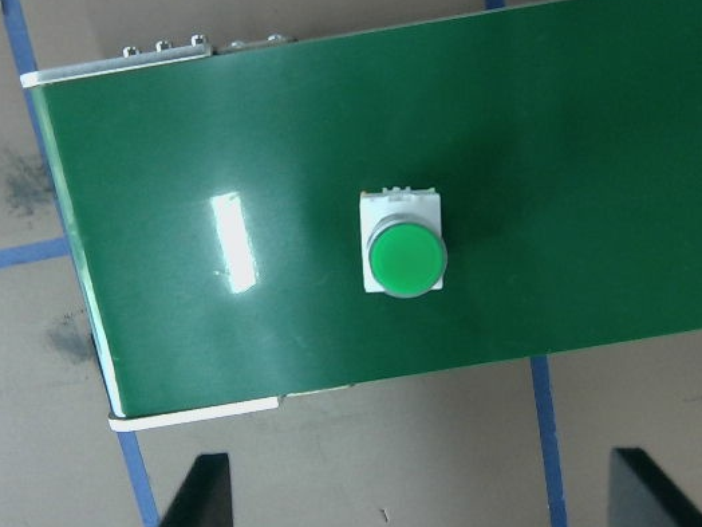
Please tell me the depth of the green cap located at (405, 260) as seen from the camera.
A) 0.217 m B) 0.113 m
A
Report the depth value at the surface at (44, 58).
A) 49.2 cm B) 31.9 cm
B
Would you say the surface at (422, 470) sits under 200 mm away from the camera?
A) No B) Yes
A
